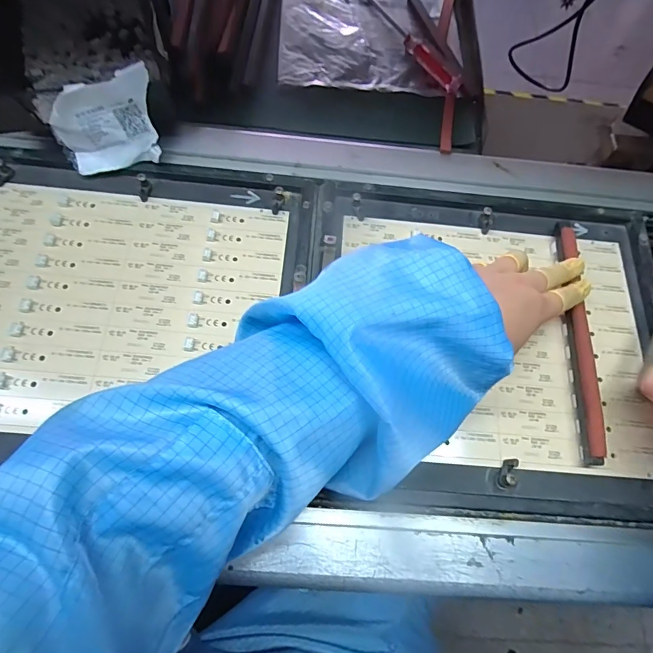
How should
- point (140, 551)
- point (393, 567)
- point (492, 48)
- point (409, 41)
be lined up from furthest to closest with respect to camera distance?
point (492, 48) → point (409, 41) → point (393, 567) → point (140, 551)

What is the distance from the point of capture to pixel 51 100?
0.337 m

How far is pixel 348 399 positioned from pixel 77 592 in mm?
128

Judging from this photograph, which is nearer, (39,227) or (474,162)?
(39,227)

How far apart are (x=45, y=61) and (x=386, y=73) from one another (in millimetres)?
339

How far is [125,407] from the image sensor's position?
0.187 metres

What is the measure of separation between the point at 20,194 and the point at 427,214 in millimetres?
365

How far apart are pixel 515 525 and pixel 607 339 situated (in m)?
0.181

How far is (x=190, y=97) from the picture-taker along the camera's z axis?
40.3 cm

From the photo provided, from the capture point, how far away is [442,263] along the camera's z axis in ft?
0.740

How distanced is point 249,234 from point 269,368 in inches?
7.72

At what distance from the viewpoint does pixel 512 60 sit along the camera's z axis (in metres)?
0.770

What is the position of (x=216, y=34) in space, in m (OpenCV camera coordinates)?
(-0.111, -0.296, 0.425)

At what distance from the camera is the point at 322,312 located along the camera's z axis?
0.671 feet

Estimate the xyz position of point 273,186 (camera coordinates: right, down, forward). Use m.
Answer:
(-0.047, -0.125, 0.377)

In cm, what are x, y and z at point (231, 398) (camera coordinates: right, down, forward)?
(-4.1, 3.1, 18.2)

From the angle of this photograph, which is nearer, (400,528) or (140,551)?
(140,551)

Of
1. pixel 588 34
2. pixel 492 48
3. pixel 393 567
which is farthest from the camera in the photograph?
pixel 492 48

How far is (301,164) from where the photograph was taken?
400mm

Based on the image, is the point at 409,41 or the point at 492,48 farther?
the point at 492,48

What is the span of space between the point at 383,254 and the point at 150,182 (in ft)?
0.840

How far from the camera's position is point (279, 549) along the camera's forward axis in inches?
10.90

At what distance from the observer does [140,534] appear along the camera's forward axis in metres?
0.172
